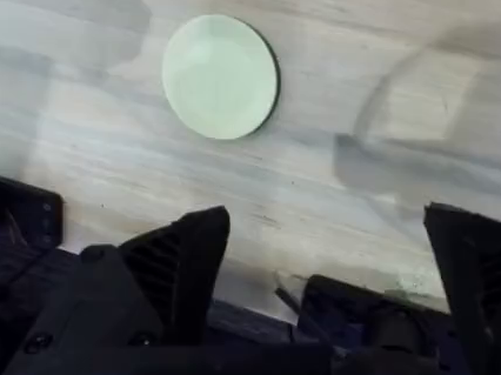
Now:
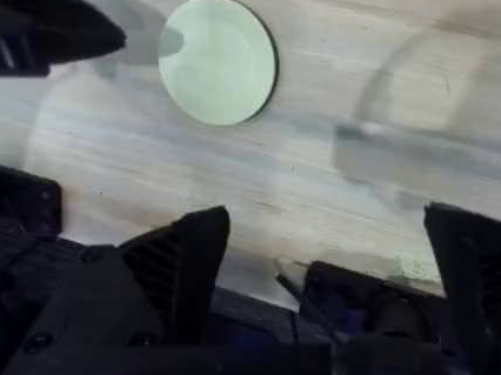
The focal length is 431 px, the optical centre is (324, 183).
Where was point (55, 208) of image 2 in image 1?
[56, 220]
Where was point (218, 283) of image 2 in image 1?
[216, 297]
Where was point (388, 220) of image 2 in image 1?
[387, 235]
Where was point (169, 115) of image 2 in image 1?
[172, 130]
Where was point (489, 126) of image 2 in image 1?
[486, 143]
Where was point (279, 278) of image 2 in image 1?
[277, 291]
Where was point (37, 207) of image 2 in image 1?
[38, 219]
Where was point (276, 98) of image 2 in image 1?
[277, 114]
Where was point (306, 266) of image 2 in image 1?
[305, 279]
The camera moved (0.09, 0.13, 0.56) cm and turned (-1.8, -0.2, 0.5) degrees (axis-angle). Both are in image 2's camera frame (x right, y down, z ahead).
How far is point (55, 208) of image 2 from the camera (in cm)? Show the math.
Match in image 1: (56, 220)
Lens distortion: small
With the camera's turn undone = (56, 220) rotated by (1.8, 0.2, -0.5) degrees = (59, 209)
Shift in x = 59 - 55 = 4 px, too small to triangulate
Depth by eye ~ 48.6 cm
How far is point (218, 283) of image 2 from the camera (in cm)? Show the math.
Match in image 1: (216, 297)
Lens distortion: small
With the camera's turn undone = (216, 297) rotated by (1.8, 0.2, -0.5) degrees = (219, 283)
Shift in x = 219 - 218 = 1 px, too small to triangulate
Depth by eye ~ 48.2 cm
